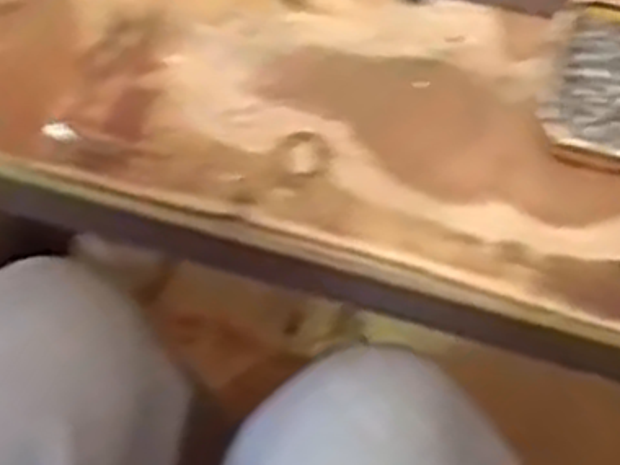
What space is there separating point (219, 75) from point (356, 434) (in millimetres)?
181

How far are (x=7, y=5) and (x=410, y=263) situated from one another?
235mm

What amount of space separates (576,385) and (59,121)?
69.5cm

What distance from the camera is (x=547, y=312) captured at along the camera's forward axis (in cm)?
49.6

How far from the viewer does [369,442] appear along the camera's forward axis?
518 mm

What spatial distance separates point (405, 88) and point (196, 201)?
0.376 feet

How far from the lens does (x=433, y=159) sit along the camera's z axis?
1.739ft

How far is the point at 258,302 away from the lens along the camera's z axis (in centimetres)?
126.2

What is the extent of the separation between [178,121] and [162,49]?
4.6 centimetres

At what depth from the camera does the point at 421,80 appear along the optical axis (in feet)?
1.812

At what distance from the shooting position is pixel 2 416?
21.25 inches

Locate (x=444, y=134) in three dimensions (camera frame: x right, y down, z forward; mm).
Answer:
(63, -46, 536)

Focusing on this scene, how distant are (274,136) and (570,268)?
148mm

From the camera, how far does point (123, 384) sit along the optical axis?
1.925 feet

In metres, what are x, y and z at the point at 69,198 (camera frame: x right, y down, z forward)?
(-0.106, -0.015, 0.527)

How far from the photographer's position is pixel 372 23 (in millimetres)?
571

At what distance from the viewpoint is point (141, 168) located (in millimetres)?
525

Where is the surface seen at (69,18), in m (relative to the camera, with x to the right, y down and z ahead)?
(-0.114, -0.102, 0.567)
